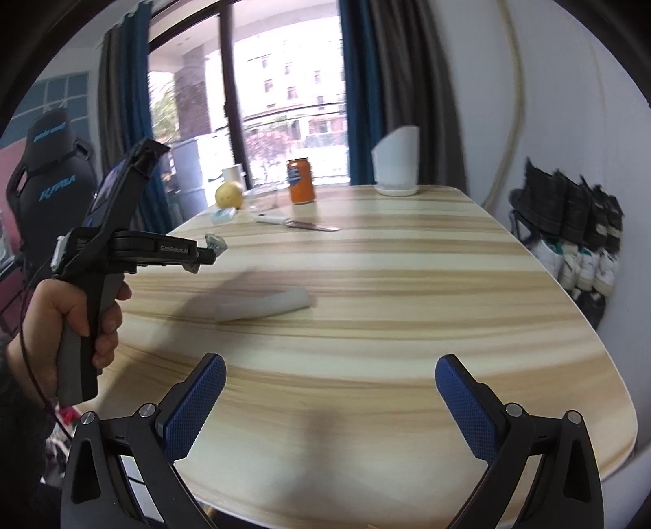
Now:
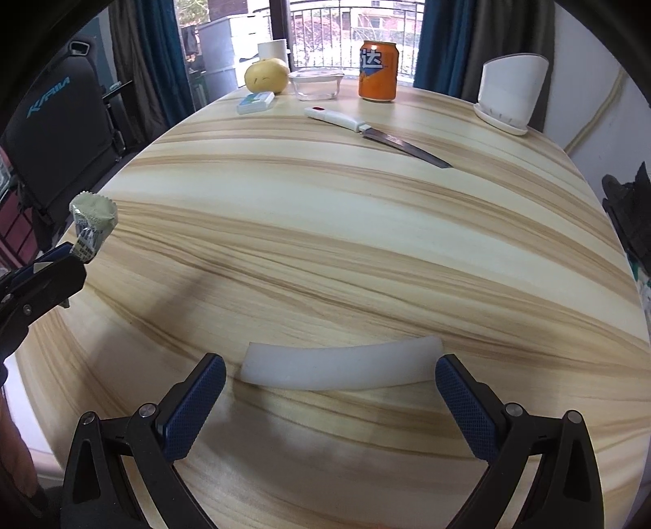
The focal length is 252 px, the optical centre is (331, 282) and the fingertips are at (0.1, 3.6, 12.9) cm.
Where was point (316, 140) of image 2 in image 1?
[261, 233]
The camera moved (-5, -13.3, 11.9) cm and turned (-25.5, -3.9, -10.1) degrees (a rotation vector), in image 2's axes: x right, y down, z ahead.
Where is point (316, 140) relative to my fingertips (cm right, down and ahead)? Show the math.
Match in image 1: (261, 233)
Lens distortion: too large to triangulate
Depth by eye: about 24.5 cm
Right of the camera: about -1.7 cm
Down from the camera: about -15.6 cm
From the fingertips = (right, down, depth) - fingertips = (-1.7, -15.6, 24.5) - (0.1, 3.6, 12.9) = (-1.8, -19.2, 11.6) cm
Is that point where the fingertips would close? no
